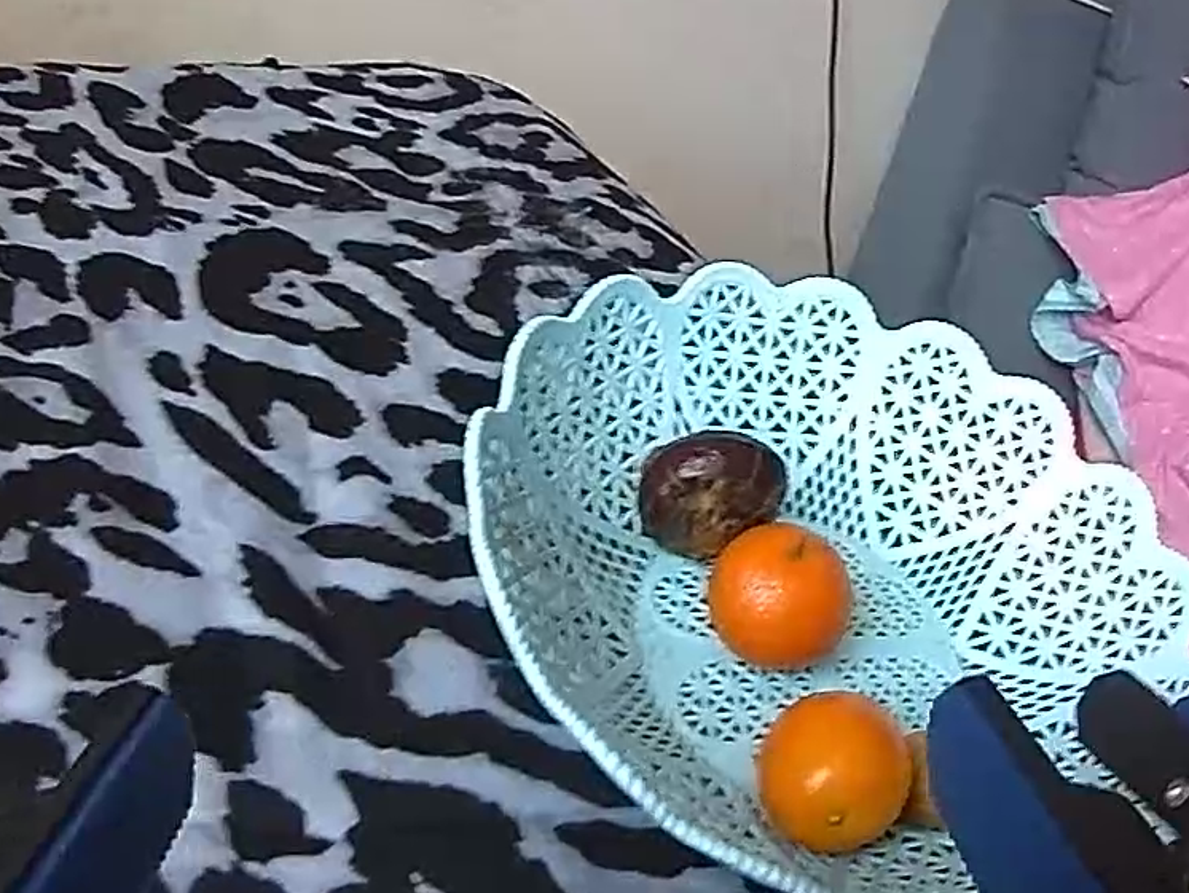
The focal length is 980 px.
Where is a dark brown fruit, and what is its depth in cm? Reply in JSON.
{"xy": [714, 483], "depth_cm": 25.6}
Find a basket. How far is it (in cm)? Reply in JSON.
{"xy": [998, 557], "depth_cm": 29.8}
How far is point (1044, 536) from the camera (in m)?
0.29
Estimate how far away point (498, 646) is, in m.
0.25
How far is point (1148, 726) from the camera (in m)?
0.16
